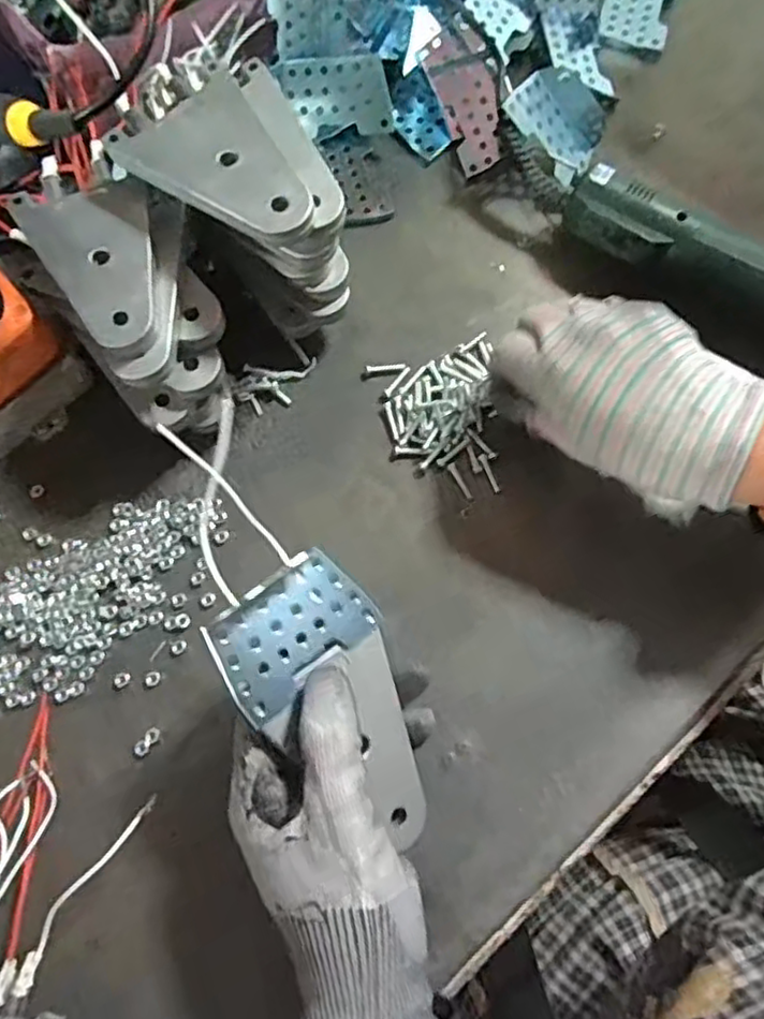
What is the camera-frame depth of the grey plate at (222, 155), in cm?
32.5
